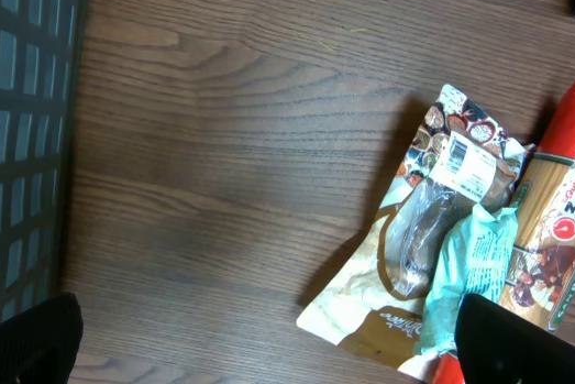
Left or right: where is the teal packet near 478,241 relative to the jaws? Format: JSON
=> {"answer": "right"}
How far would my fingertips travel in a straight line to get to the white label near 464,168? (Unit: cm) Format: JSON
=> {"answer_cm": 23.5}
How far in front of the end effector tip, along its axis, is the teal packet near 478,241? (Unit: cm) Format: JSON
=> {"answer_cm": 14.8}
